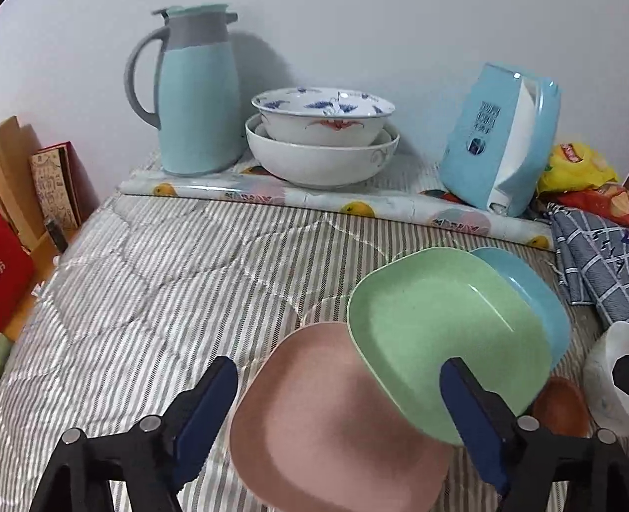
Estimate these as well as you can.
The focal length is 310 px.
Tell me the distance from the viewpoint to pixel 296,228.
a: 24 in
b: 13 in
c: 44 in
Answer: b
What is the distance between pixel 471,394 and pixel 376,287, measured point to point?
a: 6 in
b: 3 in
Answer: a
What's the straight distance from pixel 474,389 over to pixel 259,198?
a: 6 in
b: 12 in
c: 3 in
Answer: b
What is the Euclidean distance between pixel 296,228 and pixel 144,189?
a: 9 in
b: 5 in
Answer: a
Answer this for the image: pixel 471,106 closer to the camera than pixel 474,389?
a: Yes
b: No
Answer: b
